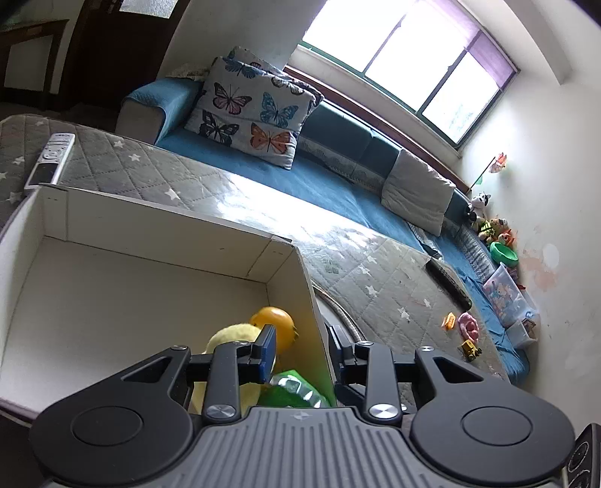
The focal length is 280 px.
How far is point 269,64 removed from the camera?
126.7 cm

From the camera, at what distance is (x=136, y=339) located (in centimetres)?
20.0

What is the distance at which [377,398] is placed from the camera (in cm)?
6.7

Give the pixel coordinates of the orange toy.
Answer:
[276, 325]

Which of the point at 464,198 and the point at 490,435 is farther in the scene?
the point at 464,198

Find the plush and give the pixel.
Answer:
(229, 338)

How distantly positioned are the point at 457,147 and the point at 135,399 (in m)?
3.253

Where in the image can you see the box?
(150, 229)

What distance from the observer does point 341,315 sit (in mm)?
363

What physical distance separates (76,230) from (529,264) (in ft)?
7.967

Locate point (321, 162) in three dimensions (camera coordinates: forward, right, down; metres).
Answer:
(1.717, 0.120, -0.657)

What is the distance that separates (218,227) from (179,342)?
0.369ft

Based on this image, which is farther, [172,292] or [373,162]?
[373,162]

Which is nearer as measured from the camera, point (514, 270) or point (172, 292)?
point (172, 292)

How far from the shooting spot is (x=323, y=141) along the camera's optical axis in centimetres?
165.4

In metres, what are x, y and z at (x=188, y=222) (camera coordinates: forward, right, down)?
(0.240, -0.106, -0.038)

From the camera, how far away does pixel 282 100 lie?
1.280m

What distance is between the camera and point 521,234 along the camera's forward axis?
5.678 feet

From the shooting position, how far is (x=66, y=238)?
203 millimetres

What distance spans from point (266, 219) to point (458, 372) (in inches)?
15.00
